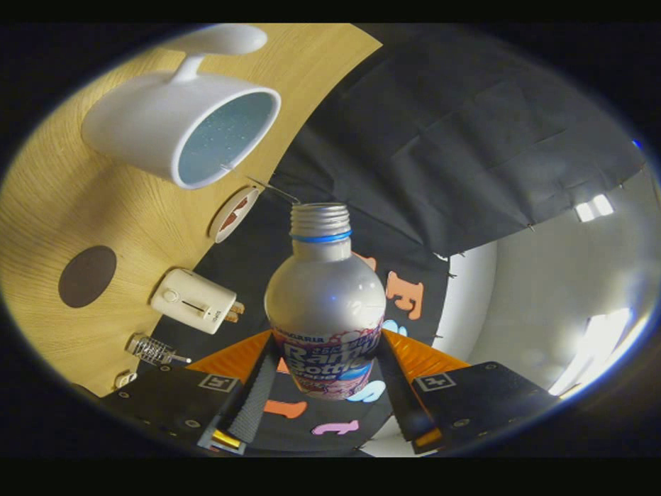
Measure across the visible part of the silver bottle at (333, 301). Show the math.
Actual size ≈ 6.3 cm
Edge pixels: (267, 289), (384, 311)
Apparent size = √((384 − 267)² + (311 − 289)²) = 119 px
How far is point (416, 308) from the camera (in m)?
1.138
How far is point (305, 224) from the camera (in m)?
0.103
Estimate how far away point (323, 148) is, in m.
0.831
